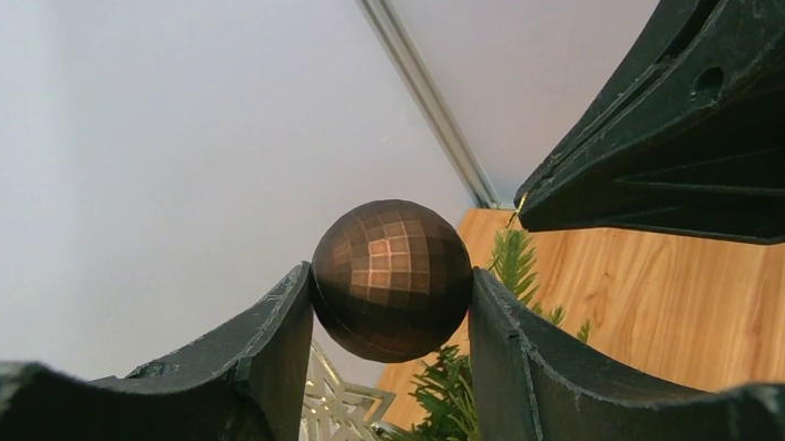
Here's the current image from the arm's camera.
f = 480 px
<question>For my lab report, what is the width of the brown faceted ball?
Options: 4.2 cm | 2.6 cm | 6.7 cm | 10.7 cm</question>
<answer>4.2 cm</answer>
